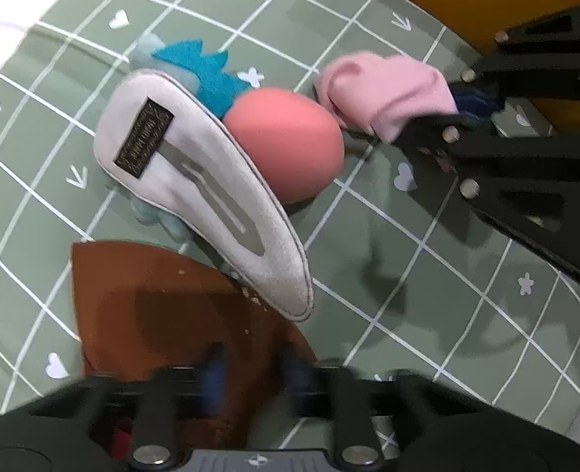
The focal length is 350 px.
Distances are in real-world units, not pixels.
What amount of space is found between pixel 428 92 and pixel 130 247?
147 mm

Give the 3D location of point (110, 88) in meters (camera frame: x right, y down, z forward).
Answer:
(-0.092, -0.080, 0.159)

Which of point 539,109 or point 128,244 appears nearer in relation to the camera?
point 128,244

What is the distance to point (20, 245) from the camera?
14.9 cm

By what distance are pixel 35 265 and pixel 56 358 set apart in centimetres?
5.0

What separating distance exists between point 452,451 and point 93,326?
155mm

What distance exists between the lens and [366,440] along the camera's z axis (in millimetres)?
62

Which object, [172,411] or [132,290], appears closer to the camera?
[172,411]

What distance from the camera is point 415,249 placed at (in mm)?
163

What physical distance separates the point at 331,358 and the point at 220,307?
0.185 ft

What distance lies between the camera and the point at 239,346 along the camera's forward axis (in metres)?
0.153

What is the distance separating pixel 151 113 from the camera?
0.118 metres

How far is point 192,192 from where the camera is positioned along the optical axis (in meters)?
0.125

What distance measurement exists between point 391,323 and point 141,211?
0.418ft

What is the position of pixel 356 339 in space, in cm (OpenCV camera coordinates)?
(3.2, 4.7, 15.8)

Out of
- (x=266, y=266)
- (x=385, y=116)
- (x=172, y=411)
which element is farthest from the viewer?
(x=385, y=116)

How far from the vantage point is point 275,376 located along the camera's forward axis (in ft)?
0.502

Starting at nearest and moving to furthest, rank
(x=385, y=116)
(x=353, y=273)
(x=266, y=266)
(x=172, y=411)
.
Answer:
(x=172, y=411) < (x=266, y=266) < (x=385, y=116) < (x=353, y=273)

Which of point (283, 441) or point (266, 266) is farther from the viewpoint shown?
point (283, 441)

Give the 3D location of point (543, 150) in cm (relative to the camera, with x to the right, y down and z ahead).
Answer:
(8.0, -2.9, 8.9)

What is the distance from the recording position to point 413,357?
15.9 centimetres

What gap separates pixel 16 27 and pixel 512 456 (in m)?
0.319

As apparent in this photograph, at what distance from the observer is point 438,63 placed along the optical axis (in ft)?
0.567
